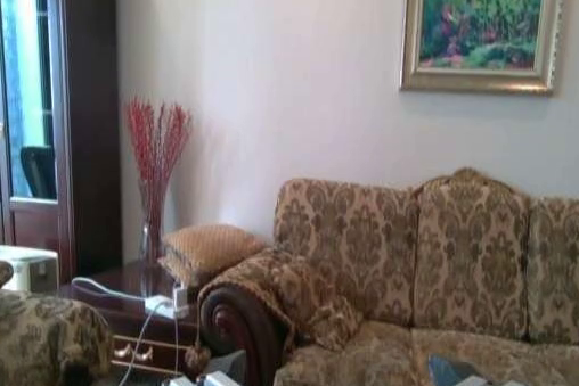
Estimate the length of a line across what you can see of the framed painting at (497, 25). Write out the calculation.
Physical size ≈ 77.5 cm
Endpoints: (406, 23), (559, 28)
Apparent size = √((559 - 406)² + (28 - 23)²) = 153 px
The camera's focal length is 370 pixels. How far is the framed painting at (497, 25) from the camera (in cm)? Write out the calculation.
Distance = focal length × physical size / apparent size = 370 × 77.5 / 153 = 187.4 cm
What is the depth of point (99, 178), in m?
2.26
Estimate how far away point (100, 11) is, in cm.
220.7
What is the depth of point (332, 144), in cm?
219.1
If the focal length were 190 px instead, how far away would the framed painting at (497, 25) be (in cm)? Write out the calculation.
Distance = focal length × physical size / apparent size = 190 × 77.5 / 153 = 96.2 cm
